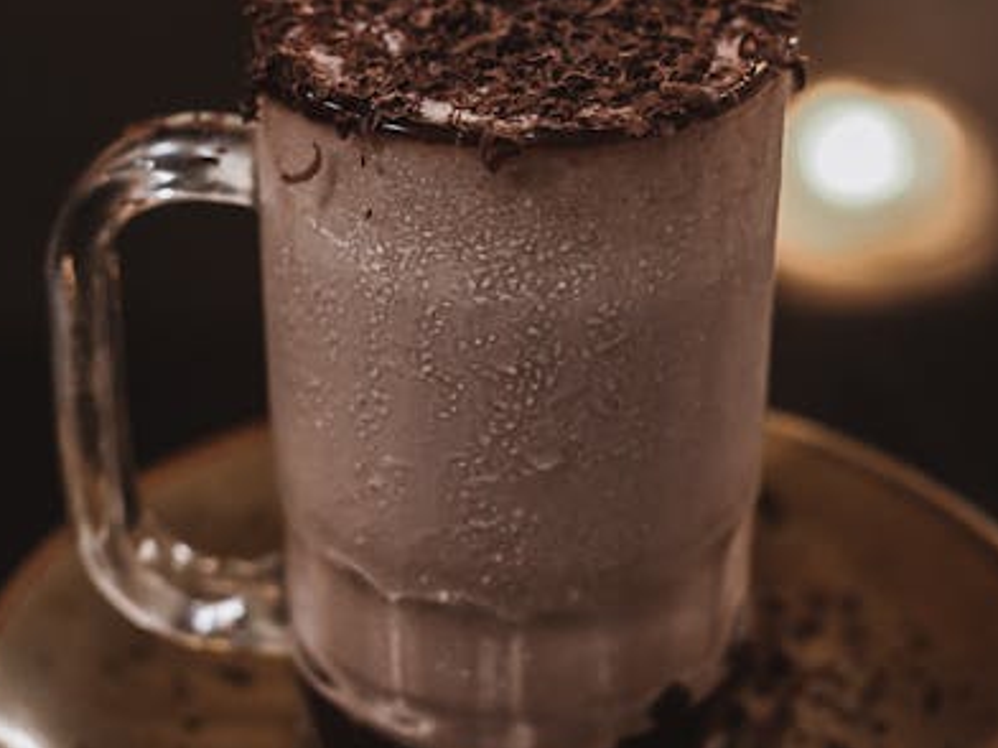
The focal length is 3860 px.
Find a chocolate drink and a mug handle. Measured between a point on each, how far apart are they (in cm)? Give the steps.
Chocolate drink: pixel (515, 344), depth ≈ 50.3 cm
Mug handle: pixel (103, 393), depth ≈ 54.7 cm
Offset in the image plane ≈ 6.0 cm
Depth offset = 54.7 − 50.3 = 4.4 cm
Total distance = √(offset in the image plane² + depth offset²) = √(6.0² + 4.4²) = 7.4 cm
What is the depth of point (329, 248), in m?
0.51
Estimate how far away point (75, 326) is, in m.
0.54
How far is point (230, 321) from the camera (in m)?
0.66
